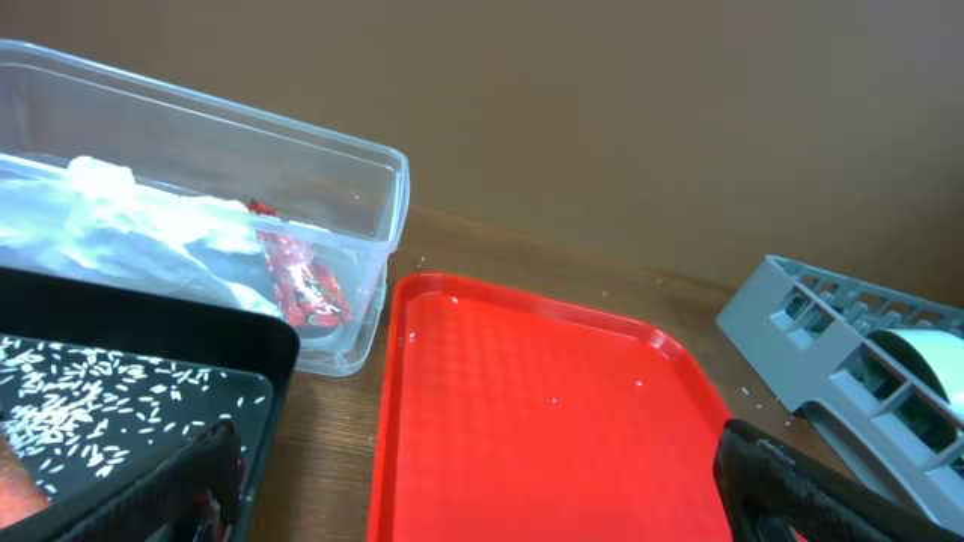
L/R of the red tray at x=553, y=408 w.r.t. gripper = Right.
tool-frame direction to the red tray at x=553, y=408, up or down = Down.
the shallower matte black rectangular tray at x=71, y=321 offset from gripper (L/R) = Left 23 centimetres.
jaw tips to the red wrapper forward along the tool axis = 19 centimetres.
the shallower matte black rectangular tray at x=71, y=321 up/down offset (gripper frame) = Down 7 centimetres.
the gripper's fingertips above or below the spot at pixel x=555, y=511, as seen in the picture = Above.
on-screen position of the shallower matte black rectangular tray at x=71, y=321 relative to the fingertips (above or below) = Above.
